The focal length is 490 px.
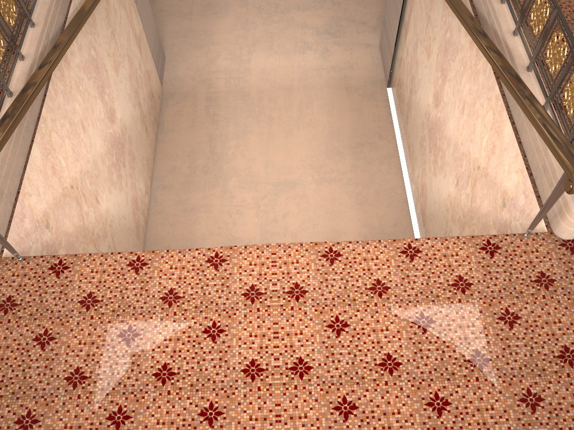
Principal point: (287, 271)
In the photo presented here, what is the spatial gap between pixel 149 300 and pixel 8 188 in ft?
4.89

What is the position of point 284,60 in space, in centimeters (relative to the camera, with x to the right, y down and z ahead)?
(-5, -383, 893)

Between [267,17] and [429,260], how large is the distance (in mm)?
7839

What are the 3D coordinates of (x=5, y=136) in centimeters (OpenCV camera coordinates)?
(-193, -93, 338)

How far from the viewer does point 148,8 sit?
316 inches

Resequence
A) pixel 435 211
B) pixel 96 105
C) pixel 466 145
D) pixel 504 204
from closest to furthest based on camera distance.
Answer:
pixel 504 204 → pixel 466 145 → pixel 96 105 → pixel 435 211

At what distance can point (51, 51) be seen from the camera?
4298 millimetres

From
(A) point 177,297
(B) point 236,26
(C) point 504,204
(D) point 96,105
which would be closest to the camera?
(A) point 177,297

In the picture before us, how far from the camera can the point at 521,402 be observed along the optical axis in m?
3.01

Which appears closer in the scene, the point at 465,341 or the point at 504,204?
the point at 465,341

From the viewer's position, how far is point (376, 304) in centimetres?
335

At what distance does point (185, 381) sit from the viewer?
3.13m

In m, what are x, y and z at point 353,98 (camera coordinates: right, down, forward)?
(1.14, -2.96, 8.42)

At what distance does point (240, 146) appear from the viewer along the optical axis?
7985mm

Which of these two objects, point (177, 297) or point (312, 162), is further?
point (312, 162)

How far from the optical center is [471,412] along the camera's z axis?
2.99m

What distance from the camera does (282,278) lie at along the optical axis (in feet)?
11.4

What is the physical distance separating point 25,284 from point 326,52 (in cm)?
731

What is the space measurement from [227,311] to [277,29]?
770 centimetres

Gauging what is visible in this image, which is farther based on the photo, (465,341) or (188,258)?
(188,258)

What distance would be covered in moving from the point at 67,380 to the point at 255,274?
4.59 ft

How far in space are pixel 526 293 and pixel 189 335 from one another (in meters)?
2.29

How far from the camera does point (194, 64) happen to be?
8942 mm
